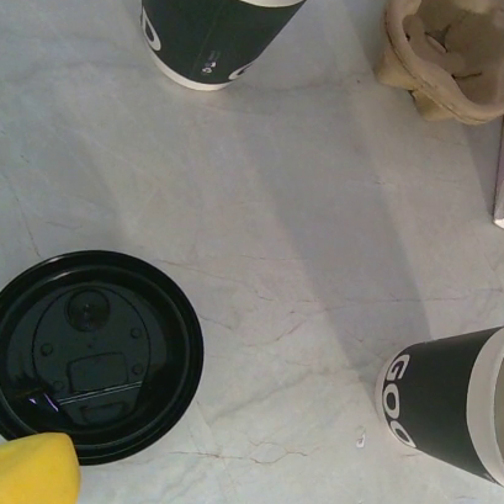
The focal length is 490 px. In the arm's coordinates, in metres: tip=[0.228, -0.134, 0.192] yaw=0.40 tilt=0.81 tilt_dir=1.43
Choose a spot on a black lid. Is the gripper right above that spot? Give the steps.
Black lid: pixel (90, 344)
Spot straight below the gripper: (167, 420)
Offset right in the image ≈ -0.033 m
Offset up in the image ≈ 0.033 m
Image right, in the arm's axes = (cos(yaw), sin(yaw)) = (cos(0.40), sin(0.40)) = (0.921, 0.389)
Image up, in the arm's axes = (-sin(yaw), cos(yaw)) = (-0.389, 0.921)
Move = offset right · image right + offset up · image up = -0.033 · (0.921, 0.389) + 0.033 · (-0.389, 0.921) = (-0.043, 0.018) m
Target = tip + move = (0.228, -0.134) + (-0.043, 0.018) = (0.185, -0.116) m
Length of the move = √((-0.043)² + 0.018²) = 0.047 m
Lined up (within 0.02 m)? 0.047 ≥ 0.02, so no
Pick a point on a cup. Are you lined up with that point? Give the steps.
Cup: pixel (207, 30)
Spot straight below the gripper: (167, 420)
Offset right in the image ≈ -0.001 m
Offset up in the image ≈ 0.173 m
Image right, in the arm's axes = (cos(yaw), sin(yaw)) = (cos(0.40), sin(0.40)) = (0.921, 0.389)
Image up, in the arm's axes = (-sin(yaw), cos(yaw)) = (-0.389, 0.921)
Move = offset right · image right + offset up · image up = -0.001 · (0.921, 0.389) + 0.173 · (-0.389, 0.921) = (-0.068, 0.159) m
Target = tip + move = (0.228, -0.134) + (-0.068, 0.159) = (0.160, 0.025) m
Length of the move = √((-0.068)² + 0.159²) = 0.173 m
Lined up (within 0.02 m)? 0.173 ≥ 0.02, so no
